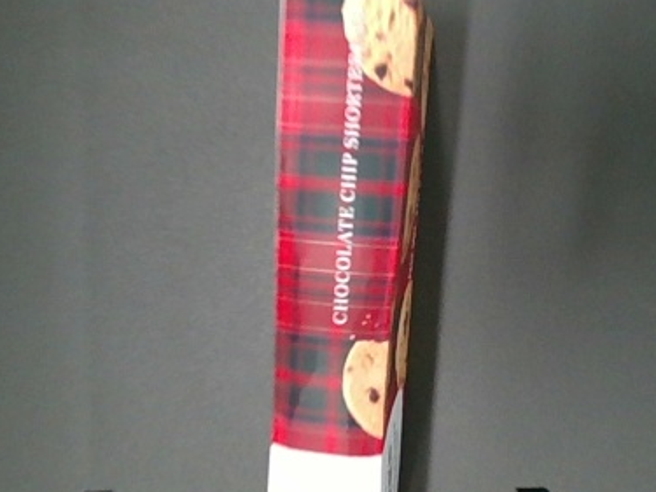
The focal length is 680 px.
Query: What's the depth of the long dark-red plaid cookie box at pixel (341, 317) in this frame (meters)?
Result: 0.217 m.
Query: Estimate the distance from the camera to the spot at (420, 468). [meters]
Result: 0.313 m.
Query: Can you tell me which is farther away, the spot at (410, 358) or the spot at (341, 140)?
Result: The spot at (410, 358).
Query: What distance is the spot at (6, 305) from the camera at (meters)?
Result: 0.334 m.
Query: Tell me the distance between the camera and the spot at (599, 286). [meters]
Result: 0.291 m.
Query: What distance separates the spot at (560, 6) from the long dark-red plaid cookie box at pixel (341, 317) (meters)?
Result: 0.162 m.
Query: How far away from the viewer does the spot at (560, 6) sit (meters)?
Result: 0.276 m.
